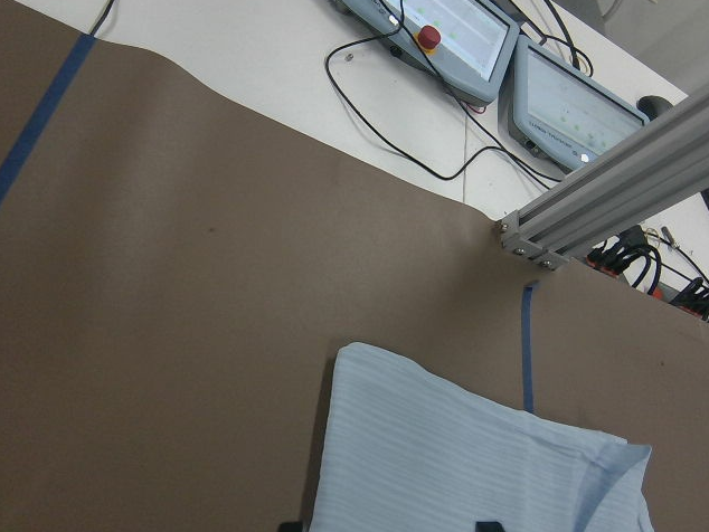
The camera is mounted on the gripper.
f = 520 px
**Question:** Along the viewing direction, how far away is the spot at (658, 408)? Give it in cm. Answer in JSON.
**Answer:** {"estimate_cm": 49.6}

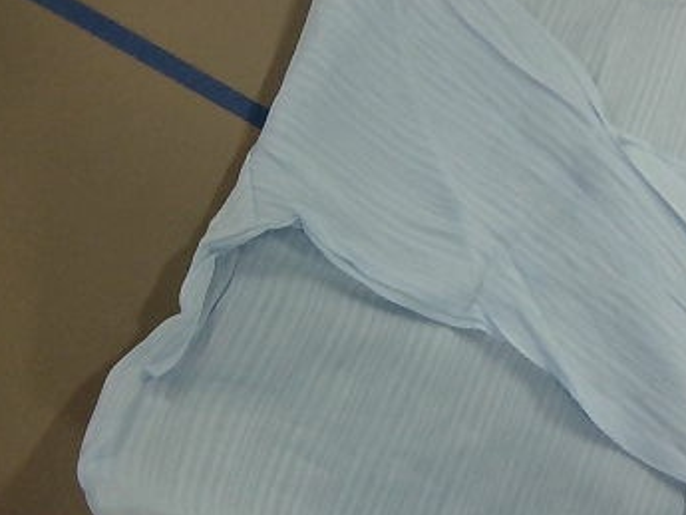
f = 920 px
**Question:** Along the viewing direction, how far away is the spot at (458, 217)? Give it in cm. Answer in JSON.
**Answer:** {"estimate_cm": 42.2}

